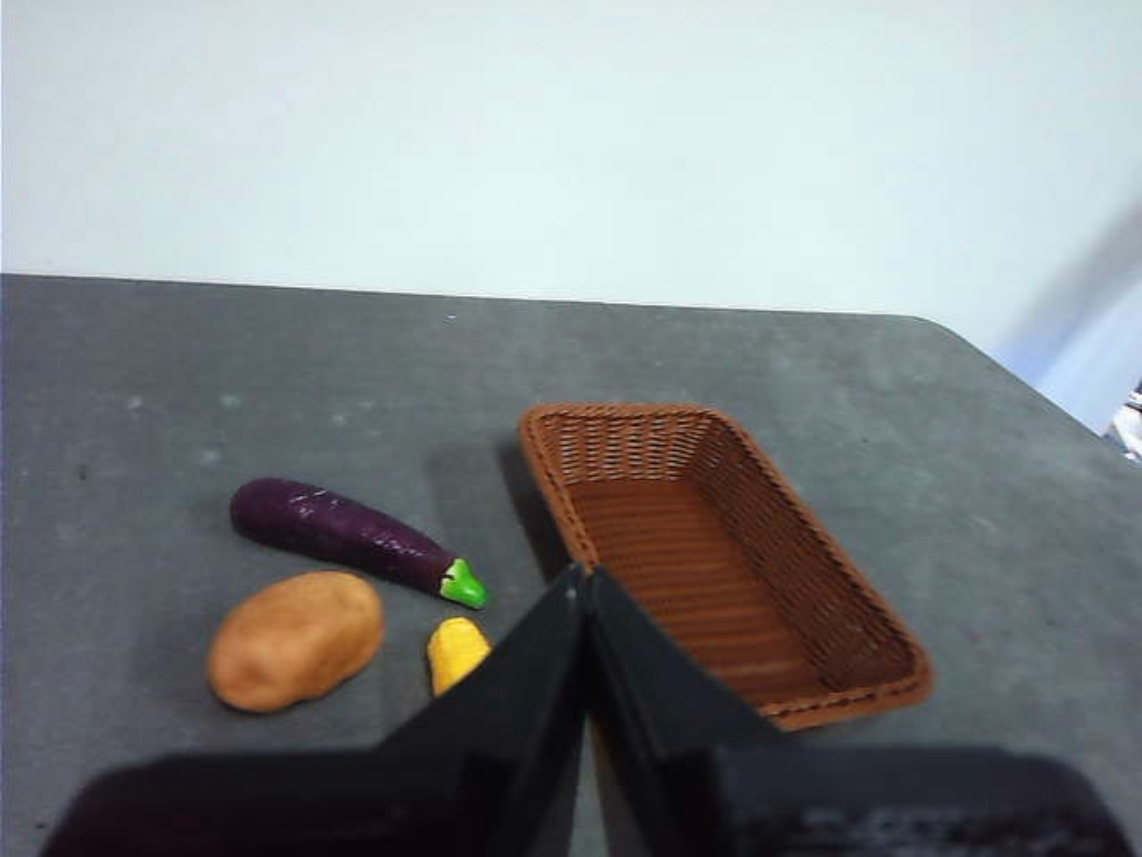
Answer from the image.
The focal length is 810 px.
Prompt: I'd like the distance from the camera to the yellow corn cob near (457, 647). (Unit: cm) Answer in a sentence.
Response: It's about 44.8 centimeters away.

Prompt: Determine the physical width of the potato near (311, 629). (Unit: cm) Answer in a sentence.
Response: It measures about 6.1 centimeters.

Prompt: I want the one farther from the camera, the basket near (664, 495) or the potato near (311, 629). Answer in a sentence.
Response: The basket is the farther one.

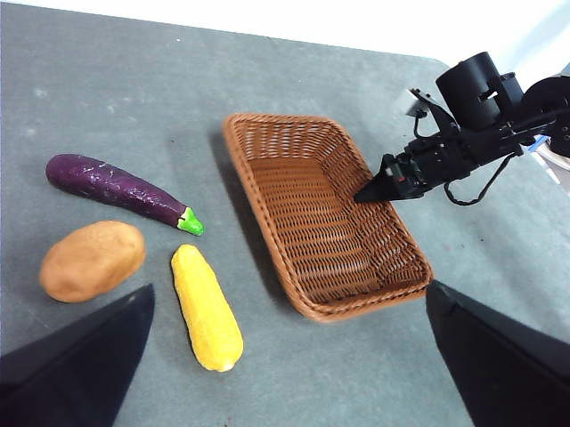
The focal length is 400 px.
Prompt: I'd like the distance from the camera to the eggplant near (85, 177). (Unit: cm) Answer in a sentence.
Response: It's about 41.6 centimeters away.

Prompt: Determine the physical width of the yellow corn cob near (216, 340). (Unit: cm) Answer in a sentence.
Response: It measures about 4.2 centimeters.

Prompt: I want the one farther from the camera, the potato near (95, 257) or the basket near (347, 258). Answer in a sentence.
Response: The basket is the farther one.

